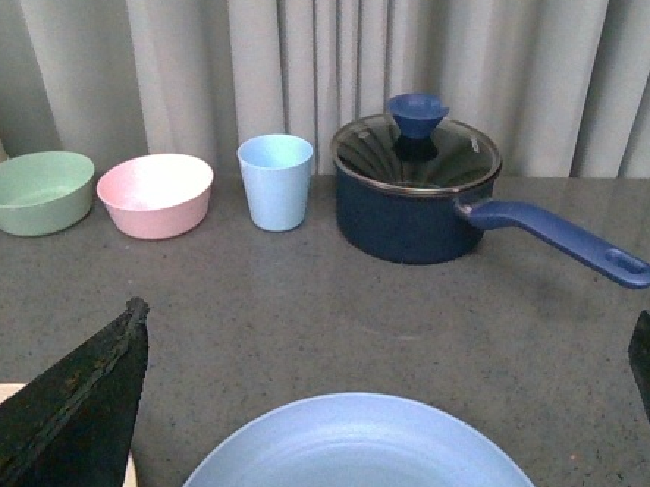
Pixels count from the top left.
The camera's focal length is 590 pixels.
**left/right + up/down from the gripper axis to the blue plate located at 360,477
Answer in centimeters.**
In the gripper's own frame, pointing the fingers straight at the blue plate located at 360,477 calls for a shift of 0.6 cm right and 26.8 cm down.

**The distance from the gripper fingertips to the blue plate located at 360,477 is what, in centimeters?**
Distance from the claw tips to the blue plate located at 360,477 is estimated at 30.8 cm.

